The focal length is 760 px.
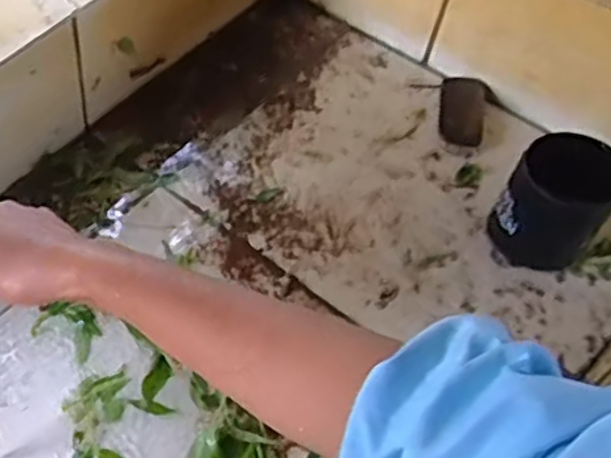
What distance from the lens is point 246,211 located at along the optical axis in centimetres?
72.8

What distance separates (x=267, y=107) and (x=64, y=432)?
15.60 inches

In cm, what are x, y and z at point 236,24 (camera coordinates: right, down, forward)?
(-8.3, -22.6, 88.5)

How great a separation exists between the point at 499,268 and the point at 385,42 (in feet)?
0.949

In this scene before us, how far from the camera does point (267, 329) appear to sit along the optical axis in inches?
16.21

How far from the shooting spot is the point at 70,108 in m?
0.717

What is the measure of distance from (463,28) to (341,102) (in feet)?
0.419

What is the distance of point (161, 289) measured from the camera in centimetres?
41.6

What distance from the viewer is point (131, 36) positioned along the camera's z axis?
0.731m

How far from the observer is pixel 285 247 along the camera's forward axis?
28.07 inches

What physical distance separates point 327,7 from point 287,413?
0.585m

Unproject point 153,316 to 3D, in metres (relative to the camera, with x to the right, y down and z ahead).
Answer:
(-0.085, 0.048, 0.415)

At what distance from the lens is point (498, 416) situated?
0.340 m

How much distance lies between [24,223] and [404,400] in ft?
0.785

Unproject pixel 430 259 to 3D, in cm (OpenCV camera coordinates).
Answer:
(10.4, 3.0, 72.4)

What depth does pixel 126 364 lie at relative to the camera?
0.609 metres

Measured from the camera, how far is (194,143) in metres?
0.765
